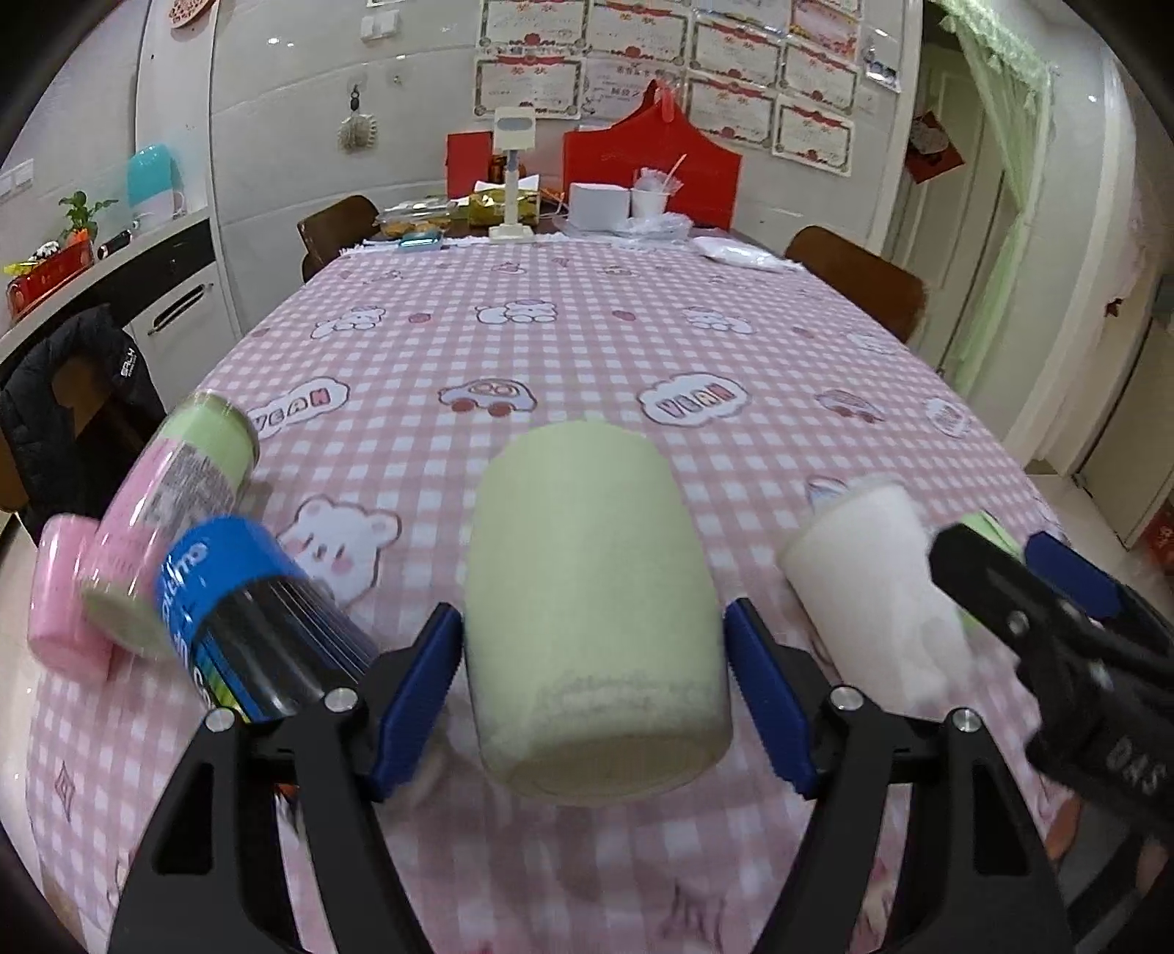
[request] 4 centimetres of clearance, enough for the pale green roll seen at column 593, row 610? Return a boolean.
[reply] False
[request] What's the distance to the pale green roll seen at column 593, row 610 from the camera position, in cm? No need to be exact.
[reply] About 9 centimetres
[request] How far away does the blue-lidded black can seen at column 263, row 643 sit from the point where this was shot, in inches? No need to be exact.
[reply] About 4 inches
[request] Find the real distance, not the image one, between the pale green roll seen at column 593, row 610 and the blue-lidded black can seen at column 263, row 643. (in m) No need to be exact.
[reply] About 0.09 metres
